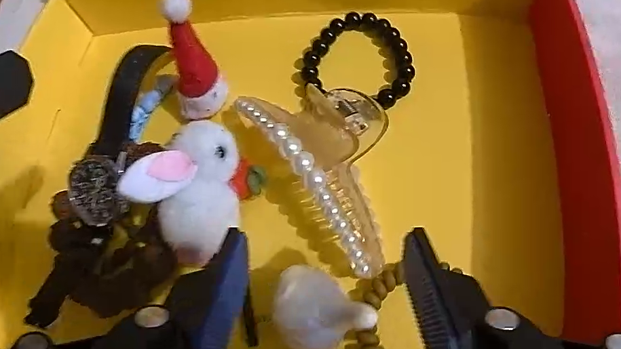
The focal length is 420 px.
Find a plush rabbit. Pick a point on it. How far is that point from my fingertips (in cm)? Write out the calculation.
Where the fingertips would meet: pixel (326, 250), depth ~ 12.9 cm
Plush rabbit: pixel (192, 174), depth ~ 16.2 cm
Forward = object depth - fingertip depth = 16.2 - 12.9 = 3.3 cm
Right of the fingertips ~ -5.3 cm
Down from the fingertips ~ -2.1 cm
Distance = sqrt(forward**2 + right**2 + down**2) = sqrt(3.3**2 + (-5.3)**2 + (-2.1)**2) = 6.6 cm
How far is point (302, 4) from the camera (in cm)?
24.7
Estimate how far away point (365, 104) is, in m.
0.18
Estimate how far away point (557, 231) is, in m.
0.17
